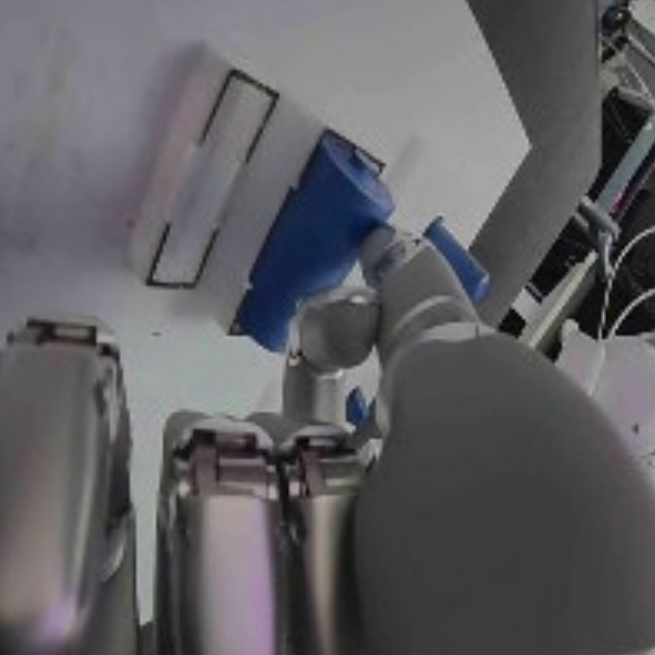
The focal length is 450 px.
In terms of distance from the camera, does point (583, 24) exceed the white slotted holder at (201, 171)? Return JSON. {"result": true}
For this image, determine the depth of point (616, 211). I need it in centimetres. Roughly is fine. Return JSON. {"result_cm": 121}
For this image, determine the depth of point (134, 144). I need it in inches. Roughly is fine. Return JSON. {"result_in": 4}
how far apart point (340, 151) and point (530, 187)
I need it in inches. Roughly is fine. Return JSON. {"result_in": 13}
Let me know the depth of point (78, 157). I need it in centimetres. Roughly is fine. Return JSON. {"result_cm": 10}
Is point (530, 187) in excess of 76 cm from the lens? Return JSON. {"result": false}
